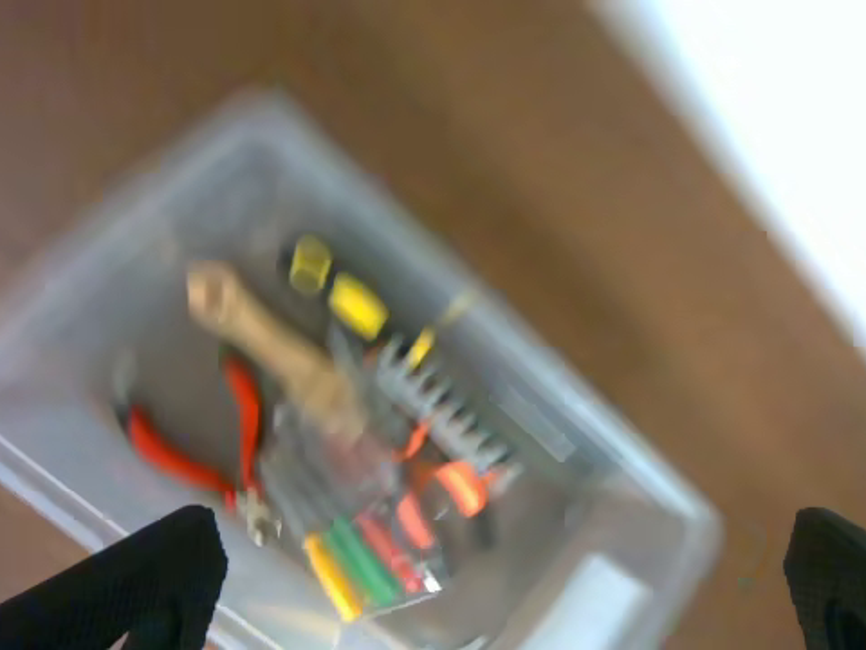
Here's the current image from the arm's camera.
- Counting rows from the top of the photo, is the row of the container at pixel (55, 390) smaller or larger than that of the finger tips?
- Smaller
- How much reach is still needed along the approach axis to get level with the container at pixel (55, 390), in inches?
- Approx. 7.7 inches
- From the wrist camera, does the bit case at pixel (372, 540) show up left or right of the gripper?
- Left
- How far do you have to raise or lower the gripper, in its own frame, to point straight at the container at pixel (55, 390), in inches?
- Down: 3.6 inches
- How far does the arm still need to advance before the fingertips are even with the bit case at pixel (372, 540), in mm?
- Approx. 193 millimeters
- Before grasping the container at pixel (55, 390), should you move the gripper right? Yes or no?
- No
